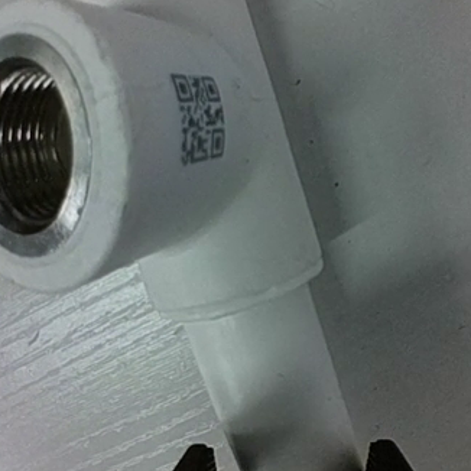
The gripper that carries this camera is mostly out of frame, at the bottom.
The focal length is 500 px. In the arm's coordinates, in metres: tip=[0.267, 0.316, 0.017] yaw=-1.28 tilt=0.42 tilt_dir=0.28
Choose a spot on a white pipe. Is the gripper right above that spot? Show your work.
White pipe: at (273, 406)
Where the gripper would land: (302, 461)
Gap right in the picture ~ -0.006 m
Gap up in the picture ~ 0.016 m
Picture right, in the arm's axes = (cos(yaw), sin(yaw)) = (cos(-1.28), sin(-1.28)) = (0.287, -0.958)
Picture up, in the arm's axes = (-sin(yaw), cos(yaw)) = (0.958, 0.287)
Move = gap right * picture right + gap up * picture up = -0.006 * (0.287, -0.958) + 0.016 * (0.958, 0.287) = (0.014, 0.010) m
Target = tip + move = (0.267, 0.316) + (0.014, 0.010) = (0.281, 0.326) m
Distance to move = sqrt(0.014**2 + 0.010**2) = 0.017 m
Lined up (within 0.02 m)? 0.017 < 0.02, so yes
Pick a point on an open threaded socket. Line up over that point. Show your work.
Open threaded socket: at (20, 146)
Where the gripper would land: (302, 461)
Gap right in the picture ~ -0.037 m
Gap up in the picture ~ 0.061 m
Picture right, in the arm's axes = (cos(yaw), sin(yaw)) = (cos(-1.28), sin(-1.28)) = (0.287, -0.958)
Picture up, in the arm's axes = (-sin(yaw), cos(yaw)) = (0.958, 0.287)
Move = gap right * picture right + gap up * picture up = -0.037 * (0.287, -0.958) + 0.061 * (0.958, 0.287) = (0.048, 0.053) m
Target = tip + move = (0.267, 0.316) + (0.048, 0.053) = (0.315, 0.369) m
Distance to move = sqrt(0.048**2 + 0.053**2) = 0.072 m
Lined up to begin with (within 0.02 m)? 0.072 >= 0.02, so no
